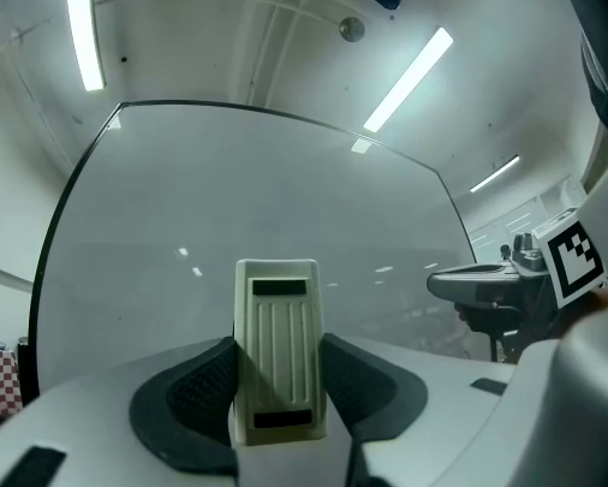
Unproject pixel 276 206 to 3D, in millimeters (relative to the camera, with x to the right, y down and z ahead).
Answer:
(-47, -67, 319)

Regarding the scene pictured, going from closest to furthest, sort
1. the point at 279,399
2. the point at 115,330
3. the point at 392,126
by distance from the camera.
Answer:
the point at 279,399 < the point at 115,330 < the point at 392,126

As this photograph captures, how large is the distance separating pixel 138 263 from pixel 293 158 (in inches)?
14.52

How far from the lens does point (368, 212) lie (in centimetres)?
41.9

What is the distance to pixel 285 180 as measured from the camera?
35.5 centimetres

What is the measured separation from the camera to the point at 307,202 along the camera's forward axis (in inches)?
13.87

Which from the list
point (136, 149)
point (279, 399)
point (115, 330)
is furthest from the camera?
point (136, 149)

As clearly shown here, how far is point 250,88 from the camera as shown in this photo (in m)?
1.58

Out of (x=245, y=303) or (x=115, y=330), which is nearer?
(x=245, y=303)

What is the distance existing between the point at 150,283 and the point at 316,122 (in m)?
0.61

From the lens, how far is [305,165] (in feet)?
1.32

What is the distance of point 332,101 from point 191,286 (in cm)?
292.3

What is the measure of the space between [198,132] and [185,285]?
0.33 m

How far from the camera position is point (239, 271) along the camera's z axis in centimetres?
9.8

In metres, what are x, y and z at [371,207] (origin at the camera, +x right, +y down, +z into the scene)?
(0.165, -0.087, 0.433)

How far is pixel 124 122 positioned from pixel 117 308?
0.43 metres

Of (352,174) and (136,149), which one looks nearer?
(136,149)

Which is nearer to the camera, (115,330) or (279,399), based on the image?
(279,399)

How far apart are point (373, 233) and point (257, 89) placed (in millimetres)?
2213

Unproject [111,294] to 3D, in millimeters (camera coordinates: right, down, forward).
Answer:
(-254, 67, 155)

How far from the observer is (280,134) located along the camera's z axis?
42.1 cm

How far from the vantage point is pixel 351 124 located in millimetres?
2633

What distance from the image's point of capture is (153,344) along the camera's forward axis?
0.520 ft
